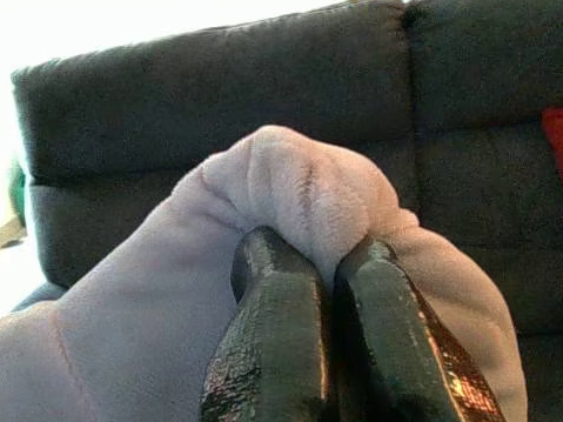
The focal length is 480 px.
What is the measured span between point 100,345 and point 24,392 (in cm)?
2.0

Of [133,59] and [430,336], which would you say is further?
[133,59]

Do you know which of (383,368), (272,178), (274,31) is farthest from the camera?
(274,31)

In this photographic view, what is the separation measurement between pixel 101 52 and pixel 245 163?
754mm

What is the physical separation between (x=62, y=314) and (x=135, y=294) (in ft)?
0.058

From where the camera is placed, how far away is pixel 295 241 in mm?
86

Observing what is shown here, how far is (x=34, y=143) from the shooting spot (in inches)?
30.36

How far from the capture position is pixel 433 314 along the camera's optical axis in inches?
2.66

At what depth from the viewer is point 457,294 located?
105mm

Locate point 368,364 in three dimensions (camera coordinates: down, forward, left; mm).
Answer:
(20, 61, -11)

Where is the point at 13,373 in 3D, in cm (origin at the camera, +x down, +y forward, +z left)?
(3.7, 10.2, 6.1)

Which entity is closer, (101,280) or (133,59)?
(101,280)

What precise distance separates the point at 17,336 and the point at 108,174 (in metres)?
0.711

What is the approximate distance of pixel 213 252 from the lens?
0.348ft

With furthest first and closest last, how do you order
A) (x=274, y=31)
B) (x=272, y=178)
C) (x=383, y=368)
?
(x=274, y=31)
(x=272, y=178)
(x=383, y=368)

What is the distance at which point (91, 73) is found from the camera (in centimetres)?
74.1

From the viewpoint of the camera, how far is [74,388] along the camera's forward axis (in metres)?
0.097

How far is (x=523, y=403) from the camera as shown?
108 mm

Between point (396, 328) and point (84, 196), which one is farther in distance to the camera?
point (84, 196)

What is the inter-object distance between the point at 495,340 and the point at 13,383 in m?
0.108

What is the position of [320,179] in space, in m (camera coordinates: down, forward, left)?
(-0.006, 0.093, -0.007)

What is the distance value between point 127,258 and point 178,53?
686 millimetres

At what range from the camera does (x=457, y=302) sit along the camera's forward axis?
105mm
